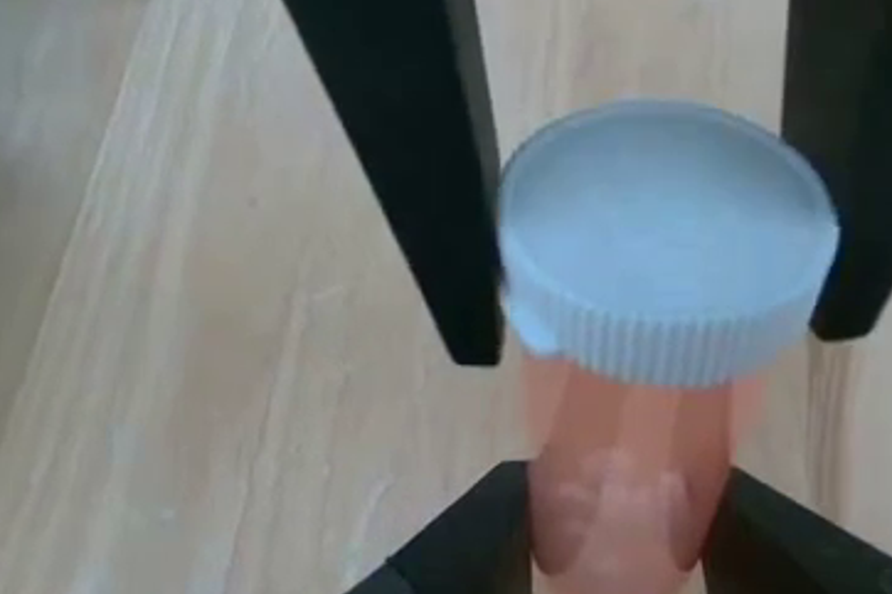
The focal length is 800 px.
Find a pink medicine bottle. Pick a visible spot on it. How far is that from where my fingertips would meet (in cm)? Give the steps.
Where the fingertips would meet: at (620, 501), depth ≈ 11.0 cm
Pink medicine bottle: at (669, 218), depth ≈ 5.8 cm
Ahead = object depth - fingertip depth = 5.8 - 11.0 = -5.2 cm
Right of the fingertips ≈ -0.1 cm
Down from the fingertips ≈ -3.0 cm
Total distance = √(ahead² + right² + down²) = √((-5.2)² + (-0.1)² + (-3.0)²) = 6.0 cm
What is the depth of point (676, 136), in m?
0.06
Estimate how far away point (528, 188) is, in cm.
6.1
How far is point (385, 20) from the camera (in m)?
0.05
